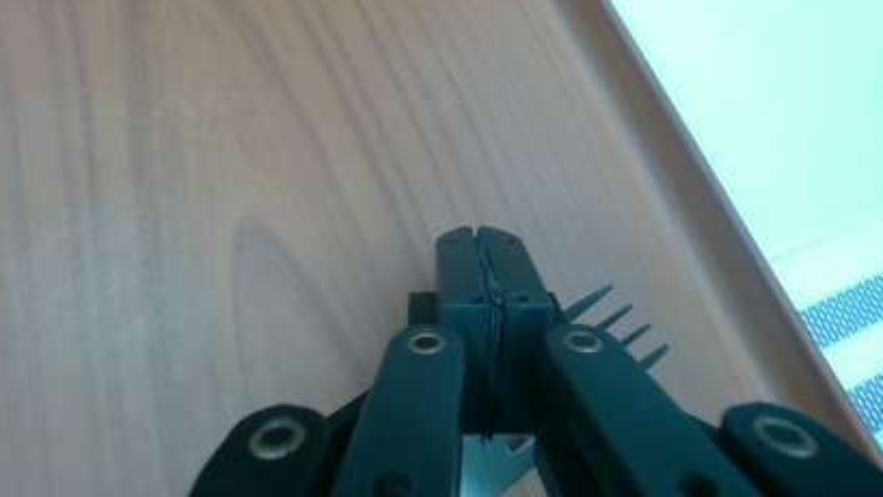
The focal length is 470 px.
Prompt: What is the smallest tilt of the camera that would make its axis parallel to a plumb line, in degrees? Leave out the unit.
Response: 20

